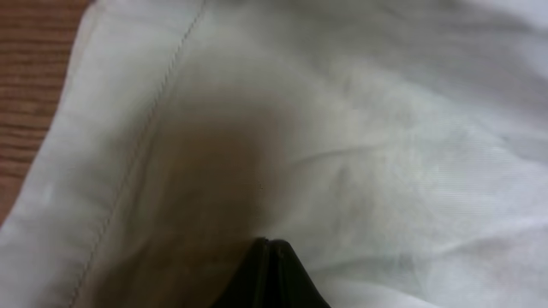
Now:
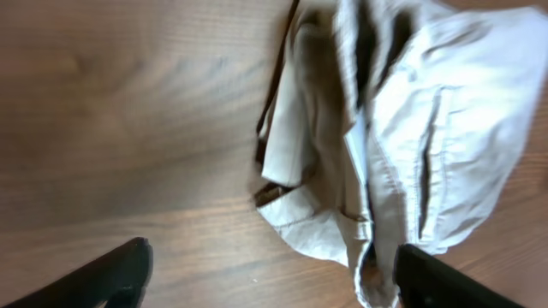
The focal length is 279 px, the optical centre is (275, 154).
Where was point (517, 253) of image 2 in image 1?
out of view
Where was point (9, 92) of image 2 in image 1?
out of view
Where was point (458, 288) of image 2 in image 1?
on the gripper
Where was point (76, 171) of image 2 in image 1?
out of view
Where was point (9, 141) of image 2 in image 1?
out of view
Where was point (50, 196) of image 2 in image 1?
out of view
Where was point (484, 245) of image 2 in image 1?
out of view
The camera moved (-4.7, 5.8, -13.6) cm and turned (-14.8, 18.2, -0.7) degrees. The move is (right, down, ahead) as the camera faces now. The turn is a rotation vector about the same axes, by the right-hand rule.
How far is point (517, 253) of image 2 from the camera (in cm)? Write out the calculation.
In image 1: out of view, so can't triangulate
Estimated depth ≈ 46.8 cm
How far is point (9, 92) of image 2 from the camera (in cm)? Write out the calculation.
In image 1: out of view, so can't triangulate
Estimated depth ≈ 17.8 cm
